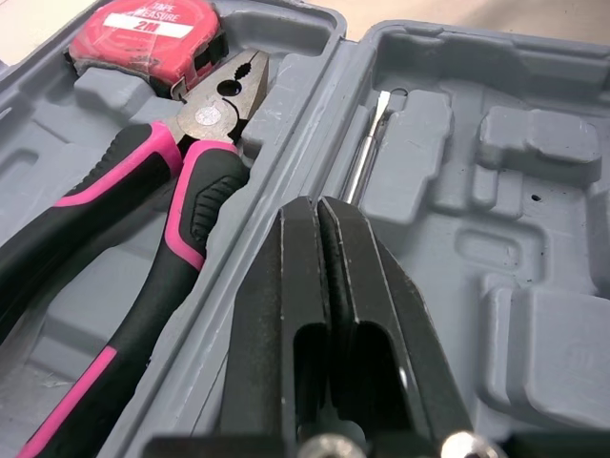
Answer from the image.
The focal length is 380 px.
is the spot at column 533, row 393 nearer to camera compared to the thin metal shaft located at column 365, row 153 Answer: Yes
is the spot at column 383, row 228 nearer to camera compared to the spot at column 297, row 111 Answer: Yes
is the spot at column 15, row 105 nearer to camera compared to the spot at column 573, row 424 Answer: No
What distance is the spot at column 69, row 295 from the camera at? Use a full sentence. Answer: The spot at column 69, row 295 appears at a camera distance of 113 mm.
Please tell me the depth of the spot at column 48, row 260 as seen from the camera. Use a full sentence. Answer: The spot at column 48, row 260 is at a depth of 108 mm.
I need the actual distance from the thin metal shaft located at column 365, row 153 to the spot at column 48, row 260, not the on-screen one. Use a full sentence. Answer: The straight-line distance between the thin metal shaft located at column 365, row 153 and the spot at column 48, row 260 is 103 mm.
